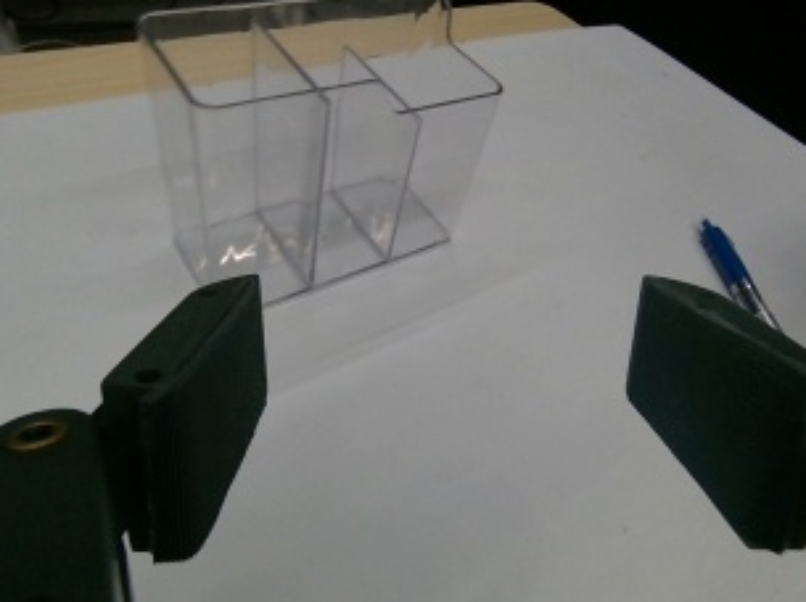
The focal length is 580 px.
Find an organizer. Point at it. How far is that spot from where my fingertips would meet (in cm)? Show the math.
Where the fingertips would meet: pixel (463, 319), depth ≈ 11.2 cm
Organizer: pixel (323, 104), depth ≈ 18.8 cm
Forward = object depth - fingertip depth = 18.8 - 11.2 = 7.6 cm
Right of the fingertips ≈ -3.9 cm
Down from the fingertips ≈ -6.9 cm
Distance = sqrt(forward^2 + right^2 + down^2) = sqrt(7.6^2 + (-3.9)^2 + (-6.9)^2) = 11.0 cm
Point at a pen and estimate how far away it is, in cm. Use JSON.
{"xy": [733, 273], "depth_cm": 31.6}
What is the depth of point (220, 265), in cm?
22.2
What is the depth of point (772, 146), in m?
0.44
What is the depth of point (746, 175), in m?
0.41
